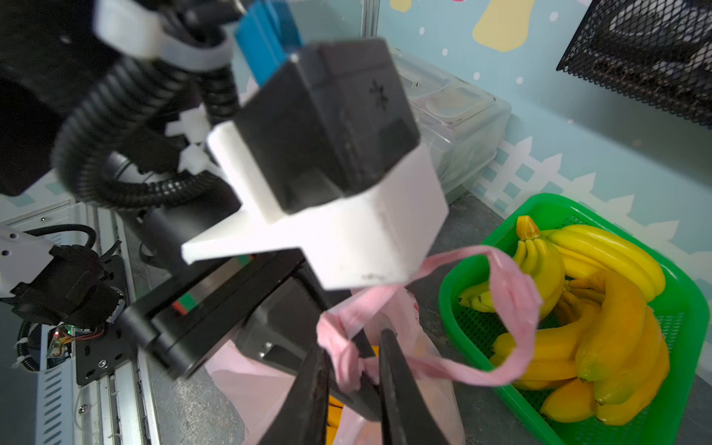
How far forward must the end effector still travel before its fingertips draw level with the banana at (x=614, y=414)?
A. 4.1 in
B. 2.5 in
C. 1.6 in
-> A
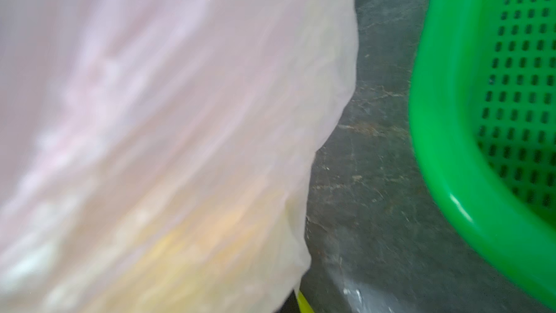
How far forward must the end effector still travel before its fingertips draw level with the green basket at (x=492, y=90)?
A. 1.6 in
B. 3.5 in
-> B
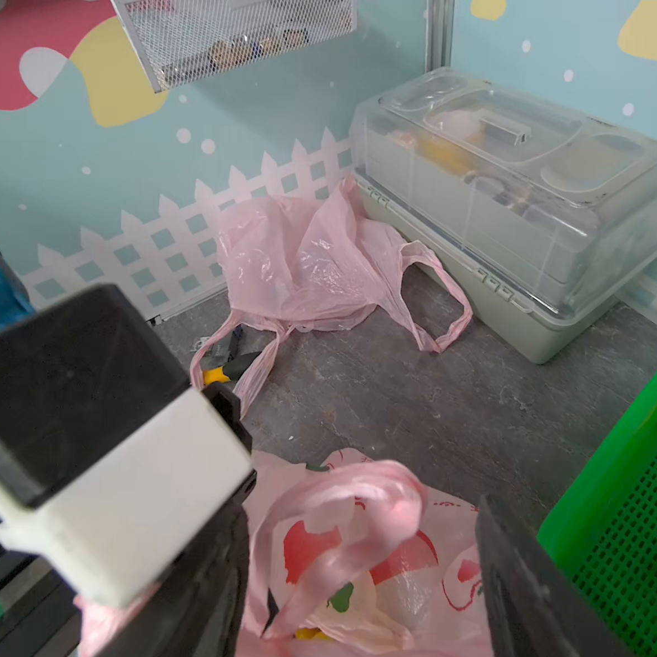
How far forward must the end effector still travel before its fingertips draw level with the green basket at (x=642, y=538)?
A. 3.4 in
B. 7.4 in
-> B
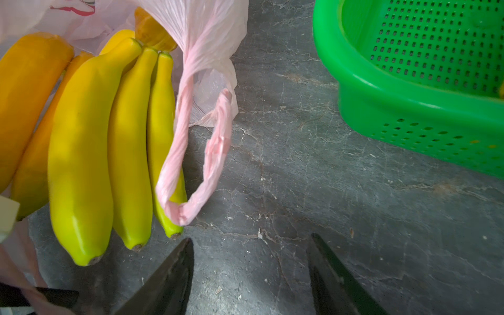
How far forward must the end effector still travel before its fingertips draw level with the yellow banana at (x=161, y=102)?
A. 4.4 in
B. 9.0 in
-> A
